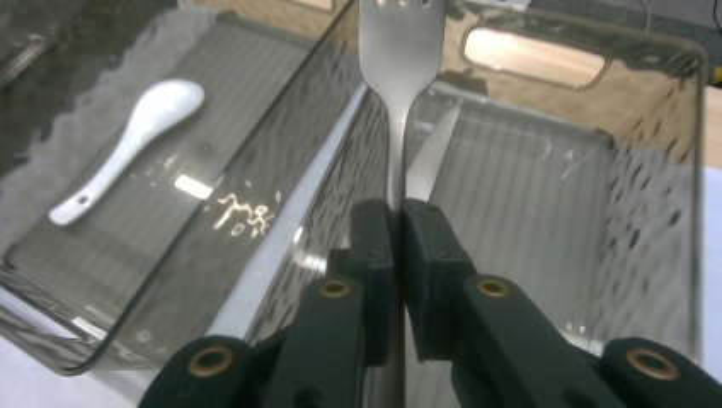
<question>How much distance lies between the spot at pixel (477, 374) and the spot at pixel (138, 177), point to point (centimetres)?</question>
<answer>26.6 centimetres</answer>
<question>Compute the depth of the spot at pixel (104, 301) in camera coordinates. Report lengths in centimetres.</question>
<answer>22.3 centimetres</answer>
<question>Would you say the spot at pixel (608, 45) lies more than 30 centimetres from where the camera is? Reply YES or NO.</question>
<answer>NO</answer>
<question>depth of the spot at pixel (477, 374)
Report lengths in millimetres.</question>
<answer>63 millimetres</answer>
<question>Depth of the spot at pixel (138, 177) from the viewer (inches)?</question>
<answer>10.1 inches</answer>
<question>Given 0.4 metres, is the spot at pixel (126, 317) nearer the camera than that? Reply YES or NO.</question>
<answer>YES</answer>
